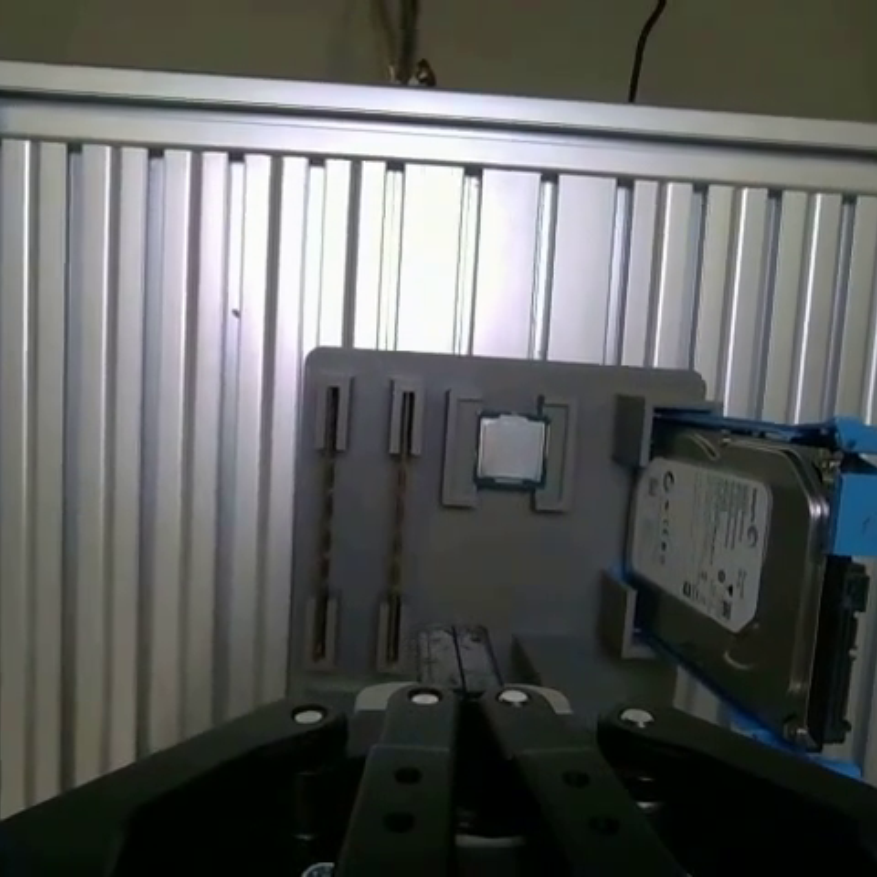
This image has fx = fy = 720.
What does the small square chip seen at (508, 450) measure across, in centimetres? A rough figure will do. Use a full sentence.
The real-world width of the small square chip seen at (508, 450) is close to 3 cm.
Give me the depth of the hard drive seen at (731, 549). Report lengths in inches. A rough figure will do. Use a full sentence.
The estimated depth of the hard drive seen at (731, 549) from the camera is 11 in.
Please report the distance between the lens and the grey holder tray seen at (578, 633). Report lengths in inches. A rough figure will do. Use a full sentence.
The z-distance from the camera to the grey holder tray seen at (578, 633) is 15 in.
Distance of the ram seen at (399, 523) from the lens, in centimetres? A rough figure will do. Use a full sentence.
The ram seen at (399, 523) is at a depth of 37 cm.
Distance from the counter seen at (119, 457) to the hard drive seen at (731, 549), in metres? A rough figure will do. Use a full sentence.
Going straight from the hard drive seen at (731, 549) to the counter seen at (119, 457) covers 0.29 m.
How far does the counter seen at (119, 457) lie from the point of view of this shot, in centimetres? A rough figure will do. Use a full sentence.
From the lens, the counter seen at (119, 457) is about 37 cm away.
